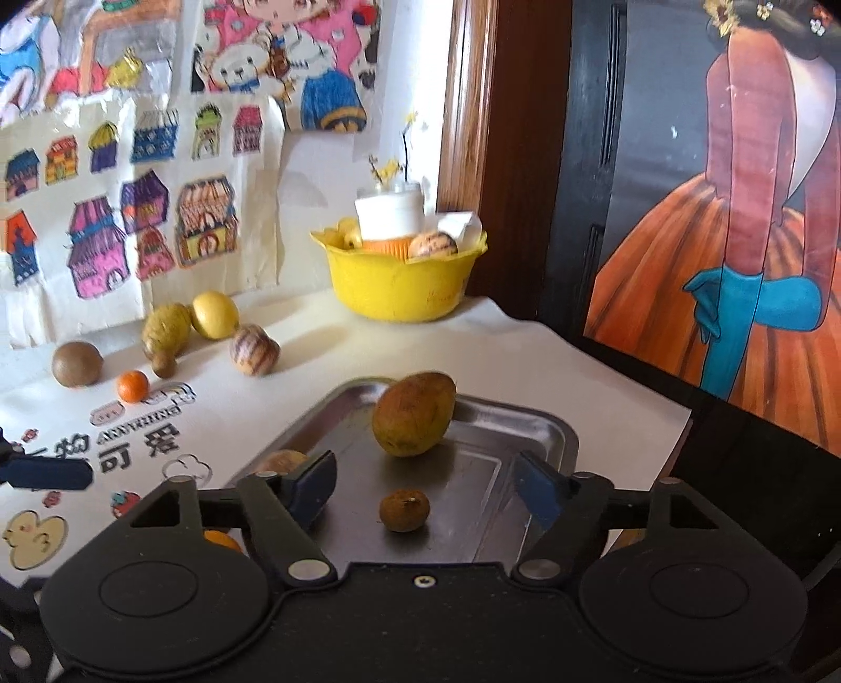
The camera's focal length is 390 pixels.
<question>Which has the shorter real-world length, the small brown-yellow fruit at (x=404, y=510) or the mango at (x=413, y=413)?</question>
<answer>the small brown-yellow fruit</answer>
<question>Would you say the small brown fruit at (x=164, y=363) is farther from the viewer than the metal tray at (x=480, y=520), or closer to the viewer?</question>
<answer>farther</answer>
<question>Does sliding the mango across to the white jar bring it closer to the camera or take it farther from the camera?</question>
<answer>farther</answer>
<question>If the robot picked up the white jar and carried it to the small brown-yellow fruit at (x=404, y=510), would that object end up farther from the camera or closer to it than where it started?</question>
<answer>closer</answer>
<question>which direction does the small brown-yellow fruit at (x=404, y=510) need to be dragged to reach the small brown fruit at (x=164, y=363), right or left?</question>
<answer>left</answer>
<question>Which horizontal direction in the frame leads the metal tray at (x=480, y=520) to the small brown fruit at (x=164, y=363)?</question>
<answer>left</answer>
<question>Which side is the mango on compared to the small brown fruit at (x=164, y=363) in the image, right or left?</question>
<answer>right</answer>
